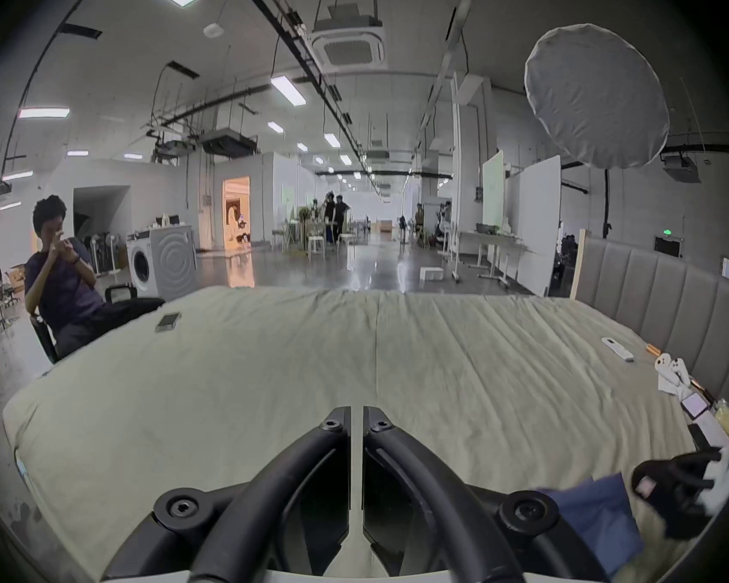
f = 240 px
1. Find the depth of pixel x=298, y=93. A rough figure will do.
Approximately 139 inches
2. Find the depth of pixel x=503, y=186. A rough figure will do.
Approximately 132 inches
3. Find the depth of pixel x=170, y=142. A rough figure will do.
Approximately 172 inches
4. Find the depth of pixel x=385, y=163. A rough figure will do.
Approximately 278 inches
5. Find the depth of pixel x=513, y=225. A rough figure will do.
Approximately 133 inches
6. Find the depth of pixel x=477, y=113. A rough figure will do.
Approximately 185 inches
